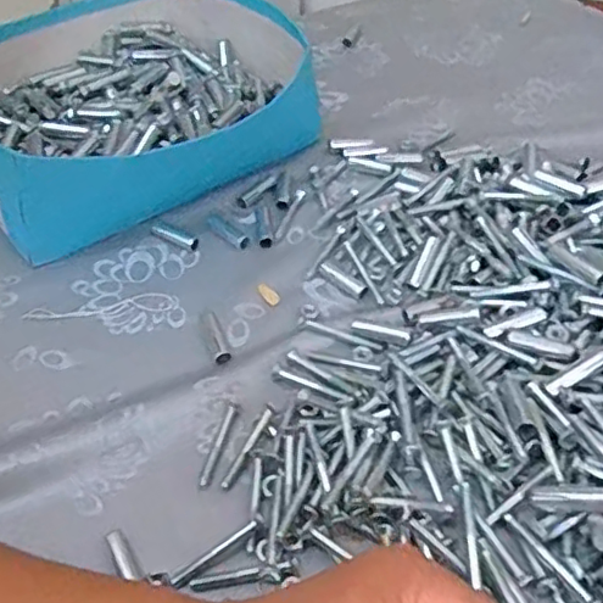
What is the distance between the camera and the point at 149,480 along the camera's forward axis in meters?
0.409

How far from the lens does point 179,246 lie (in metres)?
0.537

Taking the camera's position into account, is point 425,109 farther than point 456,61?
No

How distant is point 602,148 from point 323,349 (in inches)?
13.23

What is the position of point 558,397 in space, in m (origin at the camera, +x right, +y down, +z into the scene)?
(0.148, 0.055, 0.427)

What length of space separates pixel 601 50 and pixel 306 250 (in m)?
0.437

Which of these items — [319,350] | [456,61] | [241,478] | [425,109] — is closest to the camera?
[241,478]

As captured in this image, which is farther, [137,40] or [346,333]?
[137,40]

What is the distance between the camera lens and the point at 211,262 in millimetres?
526

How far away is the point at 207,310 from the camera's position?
1.613 feet

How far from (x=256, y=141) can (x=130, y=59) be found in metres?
0.186

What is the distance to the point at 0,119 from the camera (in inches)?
22.48

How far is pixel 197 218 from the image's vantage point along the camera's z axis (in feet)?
1.867

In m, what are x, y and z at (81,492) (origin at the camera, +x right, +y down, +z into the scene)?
(-0.123, 0.106, 0.398)

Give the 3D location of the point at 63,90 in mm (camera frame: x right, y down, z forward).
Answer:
(-208, -185, 602)

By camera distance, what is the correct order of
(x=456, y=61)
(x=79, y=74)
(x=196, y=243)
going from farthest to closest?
(x=456, y=61)
(x=79, y=74)
(x=196, y=243)

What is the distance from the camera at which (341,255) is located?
523 millimetres

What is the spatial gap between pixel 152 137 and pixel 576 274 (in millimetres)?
324

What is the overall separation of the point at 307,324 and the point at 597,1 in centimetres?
63.3

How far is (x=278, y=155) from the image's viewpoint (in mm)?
597

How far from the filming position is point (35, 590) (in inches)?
11.59

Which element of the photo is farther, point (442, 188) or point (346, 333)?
point (442, 188)

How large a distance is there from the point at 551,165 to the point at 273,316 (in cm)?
25.2
